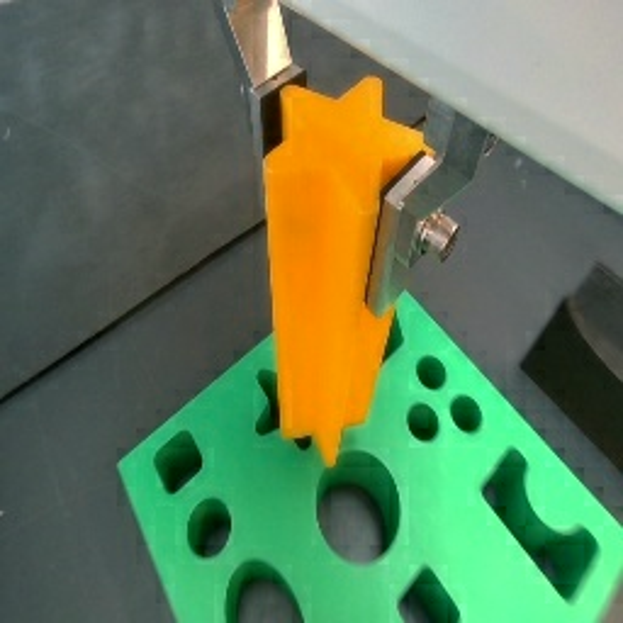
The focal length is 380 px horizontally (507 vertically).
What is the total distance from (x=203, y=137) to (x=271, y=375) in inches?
7.97

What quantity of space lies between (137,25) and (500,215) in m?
0.40

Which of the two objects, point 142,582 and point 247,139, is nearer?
point 142,582

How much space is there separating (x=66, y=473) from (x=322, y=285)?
0.857ft

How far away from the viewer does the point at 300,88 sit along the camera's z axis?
130mm

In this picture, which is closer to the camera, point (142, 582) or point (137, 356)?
point (142, 582)

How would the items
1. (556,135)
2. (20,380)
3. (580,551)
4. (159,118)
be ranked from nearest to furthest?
(556,135)
(580,551)
(20,380)
(159,118)

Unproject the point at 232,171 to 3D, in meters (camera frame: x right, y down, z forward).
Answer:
(-0.074, -0.110, 0.390)

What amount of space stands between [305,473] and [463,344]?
0.618 ft

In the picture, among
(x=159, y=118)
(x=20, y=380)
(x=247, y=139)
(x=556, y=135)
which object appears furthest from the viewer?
(x=247, y=139)

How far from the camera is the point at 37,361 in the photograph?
32.4 cm

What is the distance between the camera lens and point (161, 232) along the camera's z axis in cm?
36.3

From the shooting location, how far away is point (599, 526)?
0.754 feet

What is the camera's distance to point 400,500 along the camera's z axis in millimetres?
236

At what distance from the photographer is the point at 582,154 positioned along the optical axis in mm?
64

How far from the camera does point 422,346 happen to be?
288mm

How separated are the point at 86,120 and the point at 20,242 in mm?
95

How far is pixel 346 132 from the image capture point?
0.395 ft

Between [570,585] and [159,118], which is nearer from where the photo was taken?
[570,585]

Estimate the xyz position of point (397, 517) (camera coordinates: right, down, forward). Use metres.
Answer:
(0.058, 0.095, 0.237)

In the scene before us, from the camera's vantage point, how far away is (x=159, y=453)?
0.25 m

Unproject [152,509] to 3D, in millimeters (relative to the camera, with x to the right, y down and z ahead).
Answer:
(-93, 90, 233)

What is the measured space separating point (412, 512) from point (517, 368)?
0.562ft
